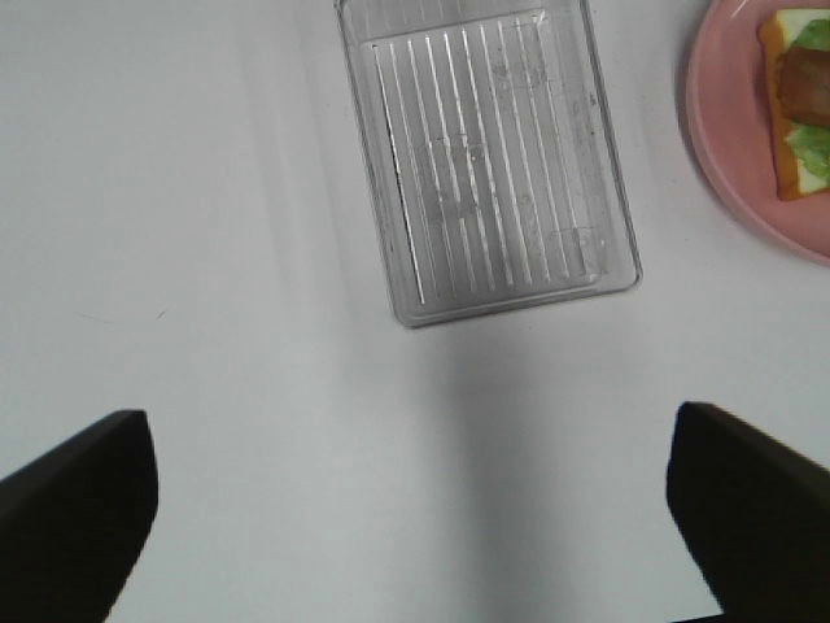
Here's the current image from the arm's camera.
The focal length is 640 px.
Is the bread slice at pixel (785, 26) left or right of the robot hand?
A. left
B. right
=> B. right
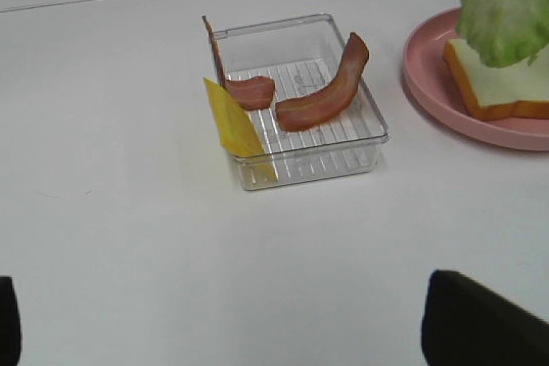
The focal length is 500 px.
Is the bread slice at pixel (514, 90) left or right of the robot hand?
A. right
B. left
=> A. right
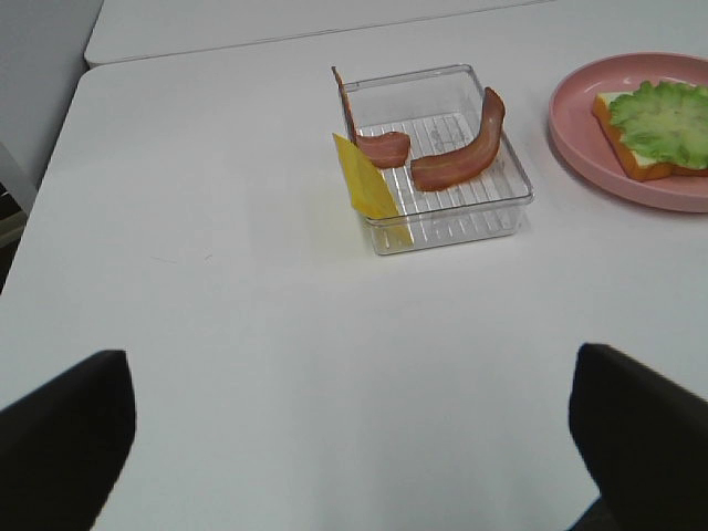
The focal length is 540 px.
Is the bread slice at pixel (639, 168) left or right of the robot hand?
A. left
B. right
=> B. right
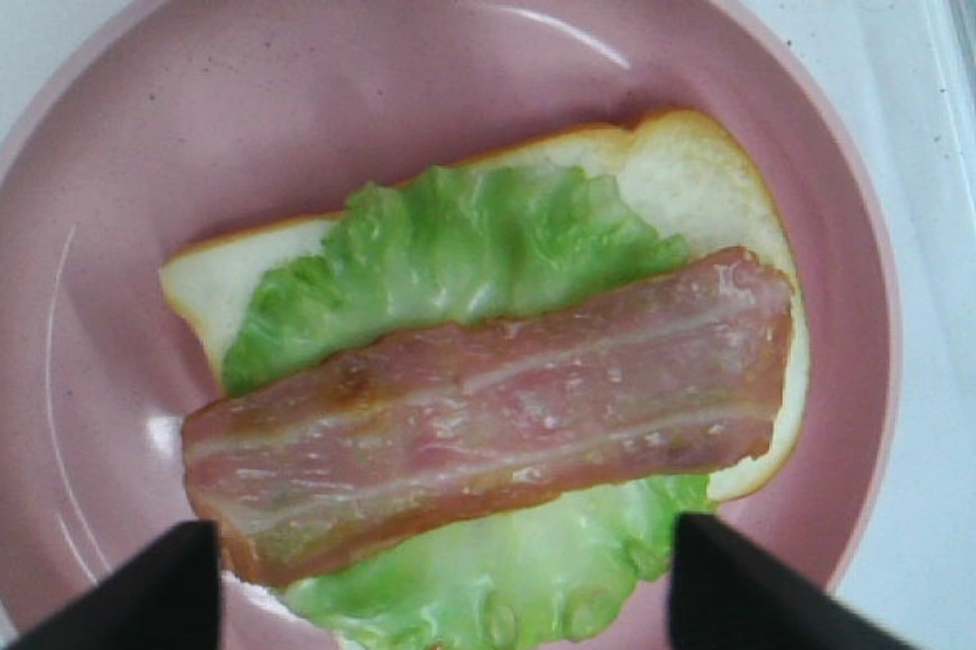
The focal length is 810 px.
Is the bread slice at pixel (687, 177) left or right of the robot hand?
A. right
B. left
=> A. right
